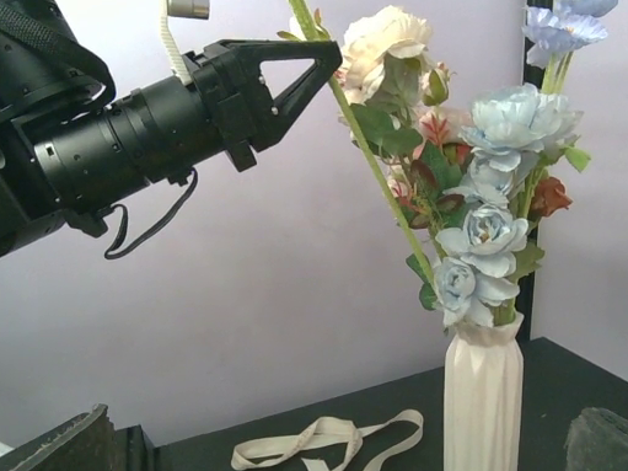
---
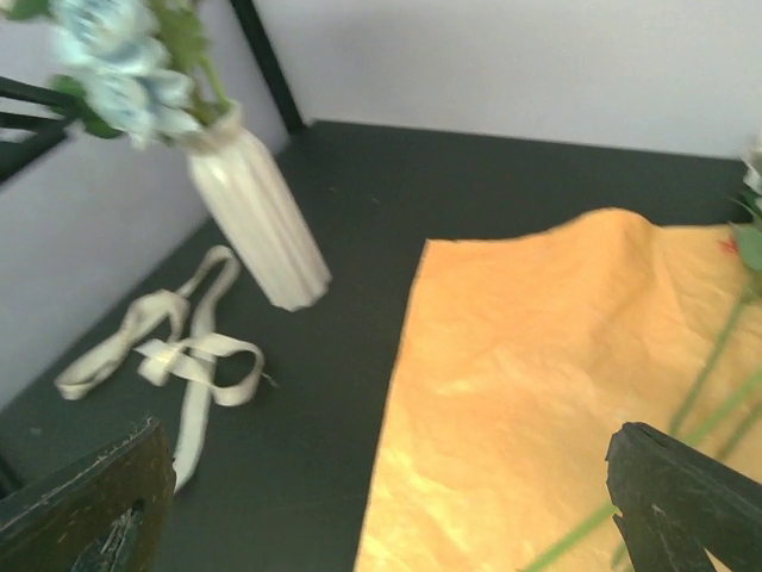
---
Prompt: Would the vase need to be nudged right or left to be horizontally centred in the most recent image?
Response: right

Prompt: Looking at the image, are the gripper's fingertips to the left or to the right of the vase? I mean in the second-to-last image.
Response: left

